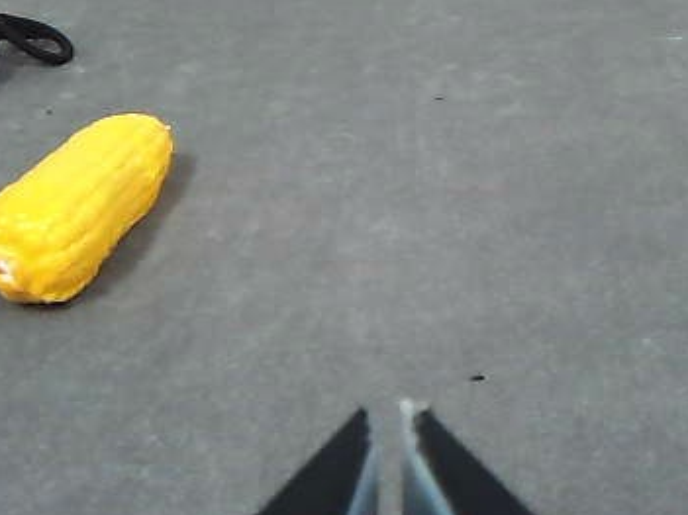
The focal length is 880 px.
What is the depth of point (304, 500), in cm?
9.7
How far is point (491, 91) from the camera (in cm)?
51.3
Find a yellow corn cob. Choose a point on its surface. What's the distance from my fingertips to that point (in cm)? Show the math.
Where the fingertips would meet: at (399, 427), depth ≈ 13.4 cm
Yellow corn cob: at (46, 232), depth ≈ 33.0 cm
Ahead = object depth - fingertip depth = 33.0 - 13.4 = 19.6 cm
Right of the fingertips ≈ -13.1 cm
Down from the fingertips ≈ -3.5 cm
Total distance = √(ahead² + right² + down²) = √(19.6² + (-13.1)² + (-3.5)²) = 23.8 cm
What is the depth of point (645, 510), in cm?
26.1
